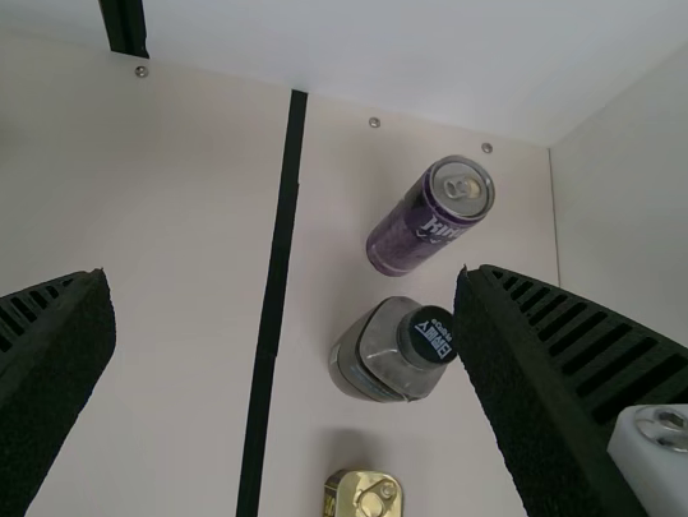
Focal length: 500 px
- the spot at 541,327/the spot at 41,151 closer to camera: The spot at 541,327
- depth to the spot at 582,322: 88mm
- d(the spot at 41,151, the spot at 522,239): 505mm
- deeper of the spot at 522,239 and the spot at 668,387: The spot at 522,239
